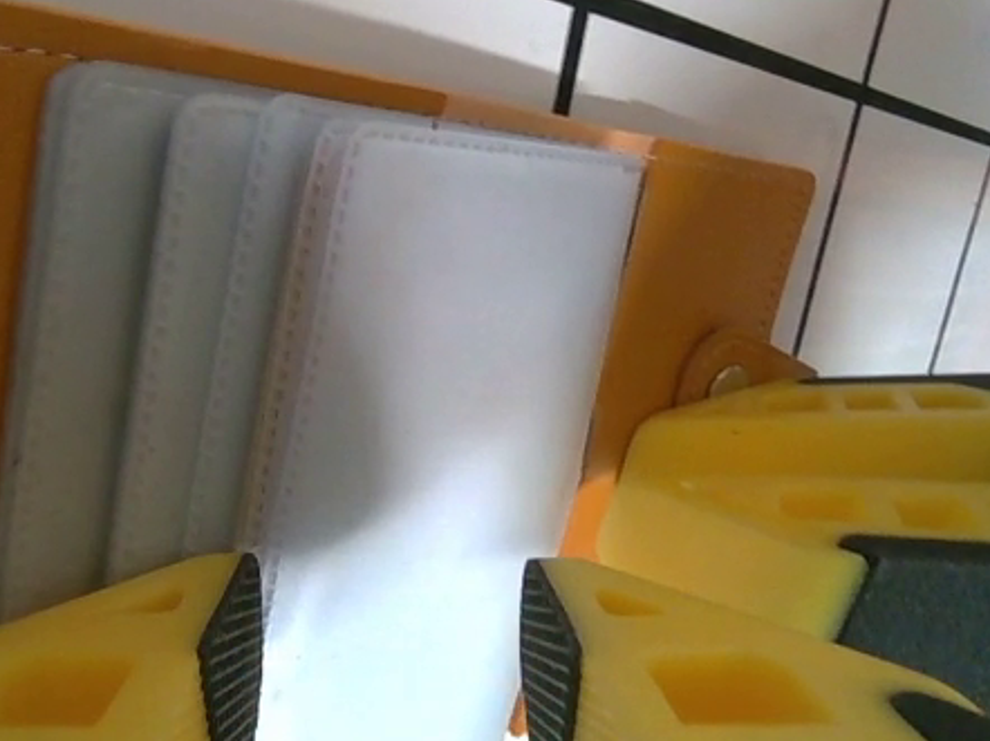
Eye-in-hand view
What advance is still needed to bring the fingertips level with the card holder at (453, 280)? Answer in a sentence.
For the fingertips to be even with the card holder at (453, 280), the arm must advance 2.1 cm.

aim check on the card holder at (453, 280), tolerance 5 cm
Yes

